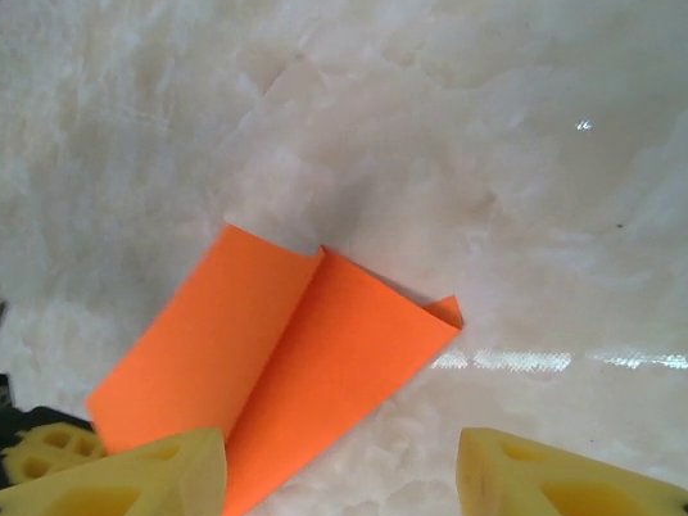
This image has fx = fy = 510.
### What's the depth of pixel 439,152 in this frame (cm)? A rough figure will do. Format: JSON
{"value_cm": 20}

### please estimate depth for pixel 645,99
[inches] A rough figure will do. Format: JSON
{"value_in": 6}

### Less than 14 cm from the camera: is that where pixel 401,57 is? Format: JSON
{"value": false}

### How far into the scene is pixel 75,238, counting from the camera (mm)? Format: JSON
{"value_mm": 395}

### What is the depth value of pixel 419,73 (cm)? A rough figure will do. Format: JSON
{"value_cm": 21}

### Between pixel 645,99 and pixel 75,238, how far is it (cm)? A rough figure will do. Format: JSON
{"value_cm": 39}

